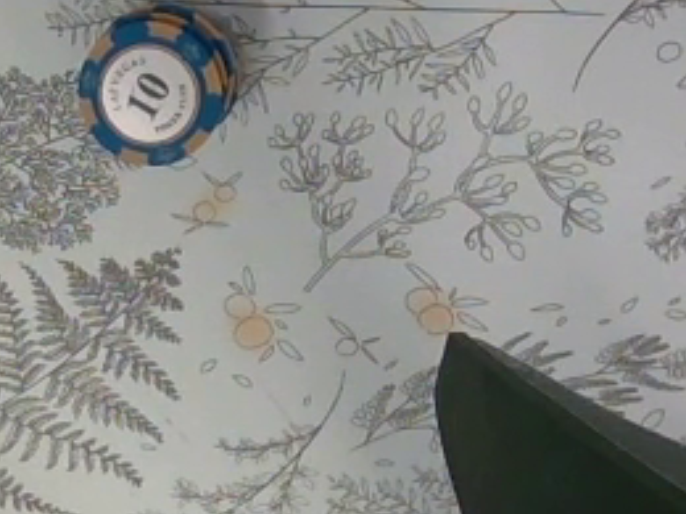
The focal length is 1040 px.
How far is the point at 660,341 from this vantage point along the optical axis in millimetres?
338

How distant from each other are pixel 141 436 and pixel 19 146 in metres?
0.11

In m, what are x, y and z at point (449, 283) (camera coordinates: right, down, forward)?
(0.032, 0.008, 0.331)

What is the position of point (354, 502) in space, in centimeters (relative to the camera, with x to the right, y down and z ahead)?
(0.3, 8.3, 35.9)

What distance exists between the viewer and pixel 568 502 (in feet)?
0.37

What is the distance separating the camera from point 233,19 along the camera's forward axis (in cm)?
30.3

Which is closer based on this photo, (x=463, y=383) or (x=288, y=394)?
(x=463, y=383)

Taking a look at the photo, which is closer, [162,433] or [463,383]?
[463,383]

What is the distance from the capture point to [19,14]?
302 mm

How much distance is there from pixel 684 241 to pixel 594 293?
0.03 metres

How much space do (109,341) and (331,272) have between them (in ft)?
0.25

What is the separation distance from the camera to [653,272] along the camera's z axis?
1.084 feet

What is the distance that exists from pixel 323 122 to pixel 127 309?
89mm

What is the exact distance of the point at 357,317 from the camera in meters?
0.34

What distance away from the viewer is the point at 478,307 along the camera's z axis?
33.4cm

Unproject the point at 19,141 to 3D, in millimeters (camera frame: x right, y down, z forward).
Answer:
(-102, -37, 316)

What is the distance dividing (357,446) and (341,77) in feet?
0.41

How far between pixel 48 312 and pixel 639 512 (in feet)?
0.88

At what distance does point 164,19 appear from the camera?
27.3cm

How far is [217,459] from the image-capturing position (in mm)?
354
